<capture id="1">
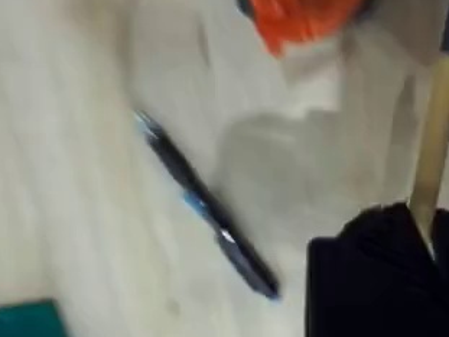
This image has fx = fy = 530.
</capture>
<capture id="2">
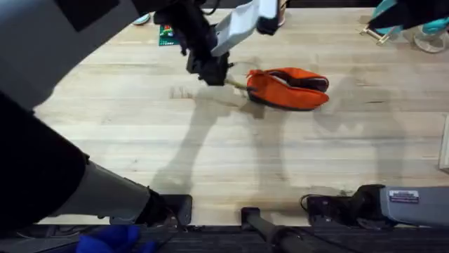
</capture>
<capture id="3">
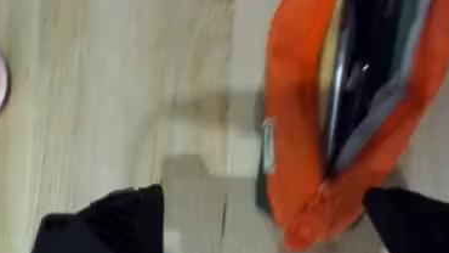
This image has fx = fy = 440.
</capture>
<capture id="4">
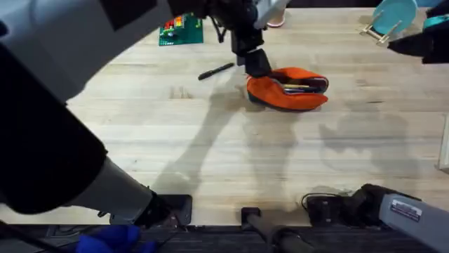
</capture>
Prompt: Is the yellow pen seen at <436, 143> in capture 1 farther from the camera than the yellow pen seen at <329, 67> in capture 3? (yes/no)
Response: No.

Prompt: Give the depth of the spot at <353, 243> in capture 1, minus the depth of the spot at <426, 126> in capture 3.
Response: -0.190 m.

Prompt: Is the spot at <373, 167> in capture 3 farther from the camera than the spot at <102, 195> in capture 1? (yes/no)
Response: No.

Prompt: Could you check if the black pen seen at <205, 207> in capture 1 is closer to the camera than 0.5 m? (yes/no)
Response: Yes.

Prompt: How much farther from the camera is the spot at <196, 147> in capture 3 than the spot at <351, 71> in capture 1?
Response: 0.072 m.

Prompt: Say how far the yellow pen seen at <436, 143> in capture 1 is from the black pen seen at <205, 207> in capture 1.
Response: 0.182 m.

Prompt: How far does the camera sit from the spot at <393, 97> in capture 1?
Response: 0.299 m.

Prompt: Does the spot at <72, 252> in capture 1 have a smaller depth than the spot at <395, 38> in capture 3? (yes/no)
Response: No.

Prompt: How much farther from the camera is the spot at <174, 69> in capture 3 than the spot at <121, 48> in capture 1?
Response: 0.054 m.

